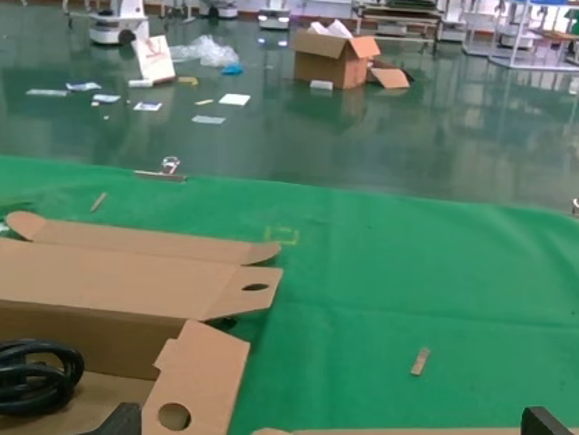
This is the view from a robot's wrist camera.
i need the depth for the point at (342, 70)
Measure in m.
3.936
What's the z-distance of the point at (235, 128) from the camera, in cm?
317.0
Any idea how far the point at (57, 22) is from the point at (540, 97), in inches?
178.8
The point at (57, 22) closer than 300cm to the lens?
No.
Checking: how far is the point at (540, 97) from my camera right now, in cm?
399.3
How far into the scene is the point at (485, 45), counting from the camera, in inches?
203.9
